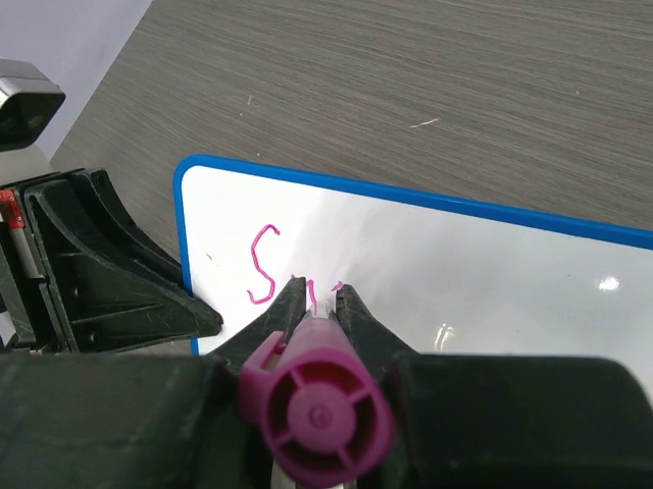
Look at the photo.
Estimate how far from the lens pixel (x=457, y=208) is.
0.16m.
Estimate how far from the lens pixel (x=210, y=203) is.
0.21m.
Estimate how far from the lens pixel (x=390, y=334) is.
0.09m.
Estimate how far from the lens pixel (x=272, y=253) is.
0.20m.
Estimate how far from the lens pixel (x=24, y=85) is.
0.20m.
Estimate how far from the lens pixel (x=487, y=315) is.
0.17m.
